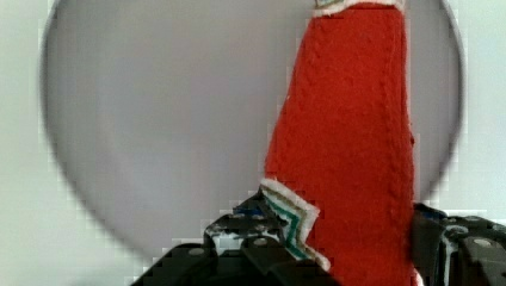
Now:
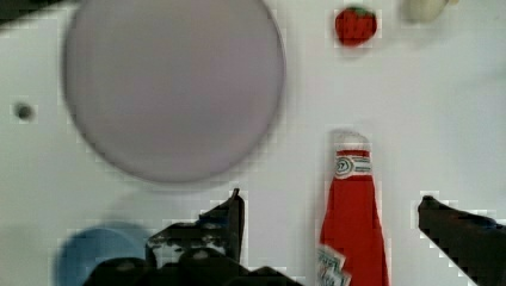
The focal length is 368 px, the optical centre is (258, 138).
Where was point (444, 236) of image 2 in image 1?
on the gripper
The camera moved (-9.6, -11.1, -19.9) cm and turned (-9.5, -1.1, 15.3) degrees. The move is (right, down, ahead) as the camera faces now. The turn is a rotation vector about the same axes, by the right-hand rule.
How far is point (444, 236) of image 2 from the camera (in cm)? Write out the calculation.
Same point in image 1: it moves with the camera, so can't triangulate
Estimated depth ≈ 15.1 cm
